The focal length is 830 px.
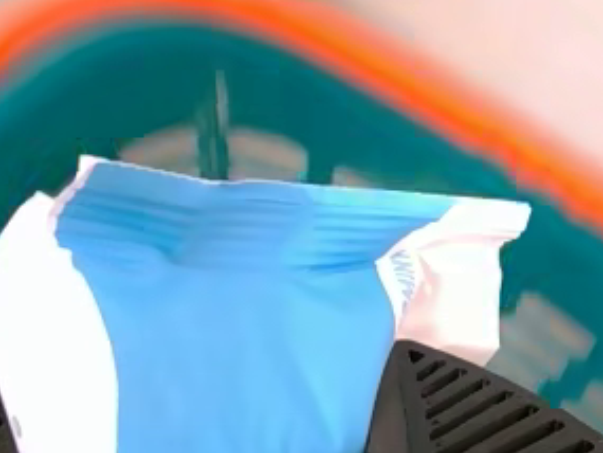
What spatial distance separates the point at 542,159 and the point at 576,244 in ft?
0.08

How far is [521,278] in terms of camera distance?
0.772 ft

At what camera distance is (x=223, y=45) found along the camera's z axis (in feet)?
0.70

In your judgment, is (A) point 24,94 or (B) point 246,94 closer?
(A) point 24,94

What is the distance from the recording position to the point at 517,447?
0.317 feet

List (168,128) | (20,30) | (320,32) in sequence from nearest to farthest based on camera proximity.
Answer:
(20,30)
(320,32)
(168,128)

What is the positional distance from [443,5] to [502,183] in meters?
0.20

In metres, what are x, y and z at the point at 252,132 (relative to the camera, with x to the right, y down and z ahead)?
(-0.014, -0.027, 0.247)

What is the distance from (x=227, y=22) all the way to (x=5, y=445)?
0.14 meters

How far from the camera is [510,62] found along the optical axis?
392mm

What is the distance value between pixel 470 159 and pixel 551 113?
0.677ft

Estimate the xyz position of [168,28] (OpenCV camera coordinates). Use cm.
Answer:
(-3.3, -4.8, 20.5)

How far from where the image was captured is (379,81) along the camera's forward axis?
8.27 inches

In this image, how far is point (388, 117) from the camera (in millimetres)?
215

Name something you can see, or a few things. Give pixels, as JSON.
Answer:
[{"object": "wipes pack", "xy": [229, 350]}]

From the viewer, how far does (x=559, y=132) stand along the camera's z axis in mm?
403

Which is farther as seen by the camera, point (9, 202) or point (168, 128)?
point (168, 128)

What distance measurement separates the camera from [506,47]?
15.22 inches
